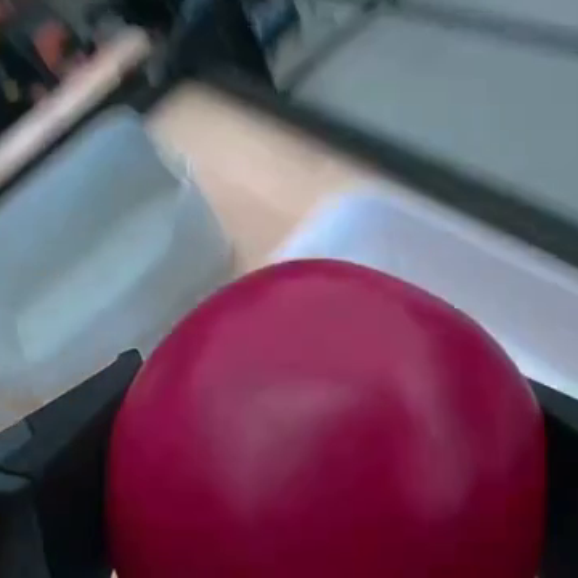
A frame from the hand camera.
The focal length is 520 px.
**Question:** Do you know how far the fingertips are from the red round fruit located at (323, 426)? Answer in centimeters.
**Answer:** 5.0

